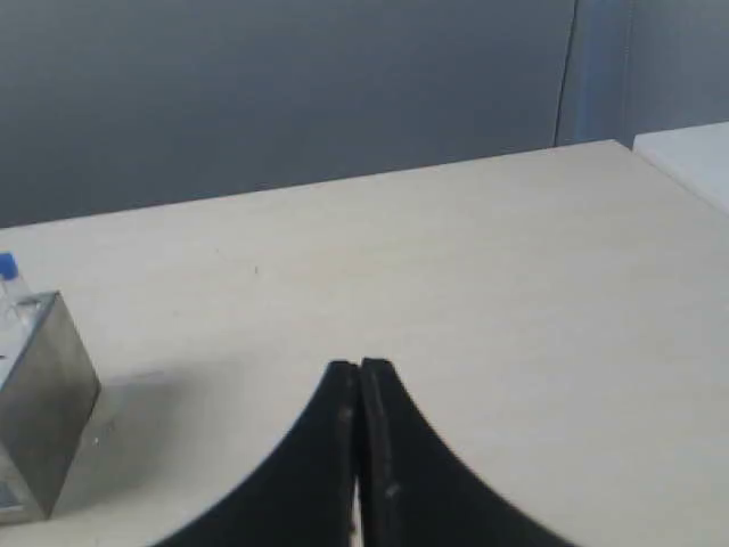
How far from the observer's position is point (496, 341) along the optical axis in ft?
1.354

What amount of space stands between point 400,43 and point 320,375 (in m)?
0.553

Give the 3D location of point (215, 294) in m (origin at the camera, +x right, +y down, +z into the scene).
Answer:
(-0.132, 0.040, 0.505)

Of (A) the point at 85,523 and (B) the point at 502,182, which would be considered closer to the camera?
(A) the point at 85,523

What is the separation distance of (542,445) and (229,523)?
1.014ft

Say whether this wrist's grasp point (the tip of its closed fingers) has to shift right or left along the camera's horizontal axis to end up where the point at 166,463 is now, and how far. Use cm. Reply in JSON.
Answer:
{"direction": "left", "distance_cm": 12.2}

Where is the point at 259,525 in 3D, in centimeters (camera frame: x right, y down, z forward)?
(-1.1, 3.0, 6.2)

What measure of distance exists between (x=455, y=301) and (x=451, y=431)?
131 mm

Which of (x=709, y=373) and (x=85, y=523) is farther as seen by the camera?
(x=709, y=373)

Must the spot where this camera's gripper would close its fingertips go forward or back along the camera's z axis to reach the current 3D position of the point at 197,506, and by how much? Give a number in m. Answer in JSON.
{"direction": "forward", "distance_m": 0.205}

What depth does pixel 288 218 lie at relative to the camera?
2.012ft

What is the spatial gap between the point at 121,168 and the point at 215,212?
0.249m

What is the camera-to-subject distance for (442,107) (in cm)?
85.8

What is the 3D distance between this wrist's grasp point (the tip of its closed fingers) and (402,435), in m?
0.036

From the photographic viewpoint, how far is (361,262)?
1.714 feet

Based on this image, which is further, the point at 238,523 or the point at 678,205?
the point at 678,205

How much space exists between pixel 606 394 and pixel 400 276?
19.5 centimetres

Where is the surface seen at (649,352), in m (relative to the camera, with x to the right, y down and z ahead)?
(0.196, 0.070, 0.388)

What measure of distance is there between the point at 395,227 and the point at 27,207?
571mm

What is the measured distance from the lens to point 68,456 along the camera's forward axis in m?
0.359

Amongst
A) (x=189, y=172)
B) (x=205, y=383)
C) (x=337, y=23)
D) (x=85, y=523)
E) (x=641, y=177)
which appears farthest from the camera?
(x=189, y=172)

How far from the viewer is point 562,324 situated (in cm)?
42.1

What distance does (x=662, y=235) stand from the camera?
507 millimetres

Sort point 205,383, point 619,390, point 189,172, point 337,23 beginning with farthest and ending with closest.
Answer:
point 189,172 > point 337,23 > point 205,383 > point 619,390

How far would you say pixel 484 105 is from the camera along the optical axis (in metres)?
0.871

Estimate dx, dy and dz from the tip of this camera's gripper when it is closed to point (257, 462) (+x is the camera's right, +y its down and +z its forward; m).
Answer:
(-0.064, 0.098, 0.225)

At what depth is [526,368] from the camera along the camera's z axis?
15.22 inches
